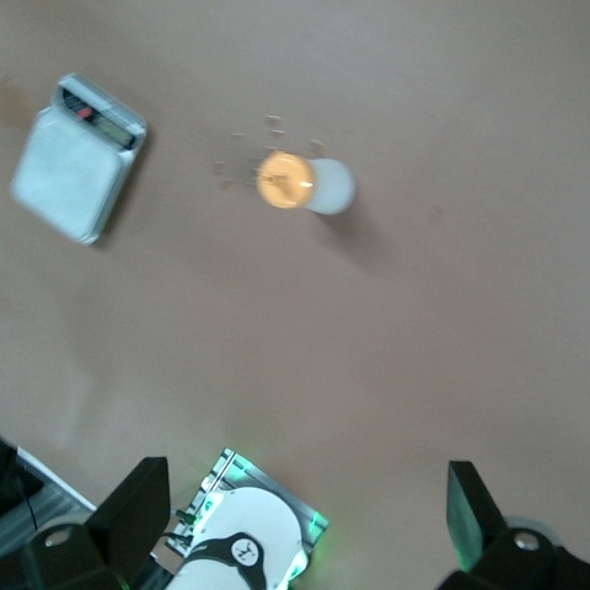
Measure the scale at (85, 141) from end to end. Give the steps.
Real size: about 20.3 cm
Edge pixels: (46, 220), (107, 94)
Size in the image = sqrt((107 - 46)^2 + (220 - 94)^2) = 140 px
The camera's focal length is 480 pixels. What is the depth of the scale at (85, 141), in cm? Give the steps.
Distance from the camera = focal length * real size / size in the image = 480 * 20.3 / 140 = 69.6 cm
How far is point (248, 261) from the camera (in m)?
0.67
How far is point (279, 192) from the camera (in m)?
0.47
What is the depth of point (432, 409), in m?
0.65
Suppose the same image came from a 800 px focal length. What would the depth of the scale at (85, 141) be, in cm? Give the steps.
Distance from the camera = focal length * real size / size in the image = 800 * 20.3 / 140 = 116.0 cm
